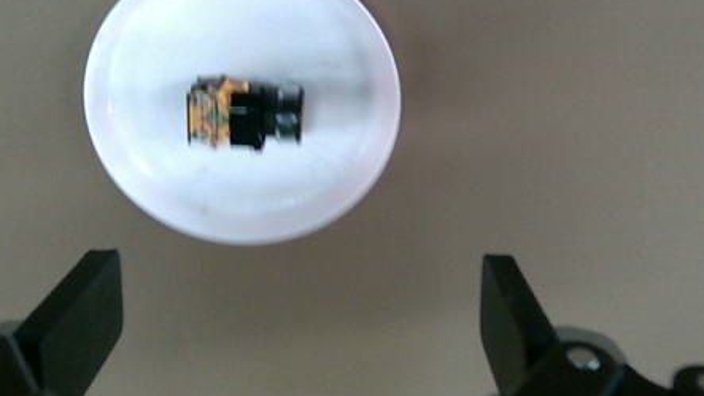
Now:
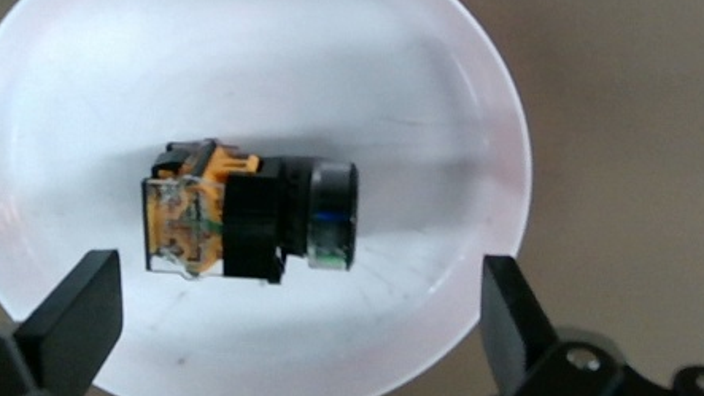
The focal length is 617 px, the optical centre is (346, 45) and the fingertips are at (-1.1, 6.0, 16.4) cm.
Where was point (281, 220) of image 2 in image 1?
[261, 116]
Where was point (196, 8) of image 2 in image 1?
[214, 1]
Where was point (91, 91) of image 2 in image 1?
[155, 48]
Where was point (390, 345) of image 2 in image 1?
[324, 197]
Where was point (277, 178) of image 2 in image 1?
[259, 95]
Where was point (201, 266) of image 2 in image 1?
[217, 141]
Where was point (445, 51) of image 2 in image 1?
[354, 27]
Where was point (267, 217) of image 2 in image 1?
[254, 113]
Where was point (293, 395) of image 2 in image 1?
[269, 226]
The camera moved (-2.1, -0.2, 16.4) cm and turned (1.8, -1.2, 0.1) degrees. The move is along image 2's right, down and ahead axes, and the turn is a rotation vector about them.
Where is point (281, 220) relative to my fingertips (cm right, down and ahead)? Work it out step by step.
Match in image 1: (261, 116)
Lens distortion: small
With the camera's turn undone = (261, 116) rotated by (-1.8, 1.2, -0.1) degrees = (274, 136)
Shift in y = 136 - 220 = -84 px
Pixels from centre = 136 - 45 = 91 px
Depth = (focal length * move down - pixels from centre * move ahead) / shift = (617 * (-0.2) - 91 * 16.4) / (-84) = (-123.4 - 1492.4) / (-84) = -1615.8 / (-84) = 19.2 cm
Right of the camera = (x - centre x) * depth / focal length = (281 - 346) * 19.2 / 617 = -2.0 cm
Down from the camera = (y - centre y) * depth / focal length = (220 - 45) * 19.2 / 617 = 5.4 cm
From the fingertips = (right, down, depth) - fingertips = (-2.0, 5.4, 19.2) - (-1.1, 6.0, 16.4) = (-0.9, -0.6, 2.8) cm
Is that point where the fingertips would close? no
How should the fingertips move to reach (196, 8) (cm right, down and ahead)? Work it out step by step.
Match in image 1: (214, 1)
Lens distortion: small
With the camera's turn undone = (214, 1) rotated by (-1.8, 1.2, -0.1) degrees = (228, 21)
Shift in x = 228 - 196 = 32 px
Pixels from centre = 228 - 346 = -118 px
Depth = (focal length * move right - pixels from centre * move ahead) / shift = (617 * (-2.1) - (-118) * 16.4) / 32 = (-1295.7 - (-1935.2)) / 32 = 639.5 / 32 = 20.0 cm
Right of the camera = (x - centre x) * depth / focal length = (196 - 346) * 20.0 / 617 = -4.9 cm
Down from the camera = (y - centre y) * depth / focal length = (8 - 45) * 20.0 / 617 = -1.2 cm
From the fingertips = (right, down, depth) - fingertips = (-4.9, -1.2, 20.0) - (-1.1, 6.0, 16.4) = (-3.8, -7.2, 3.6) cm
Is that point where the fingertips would close? no
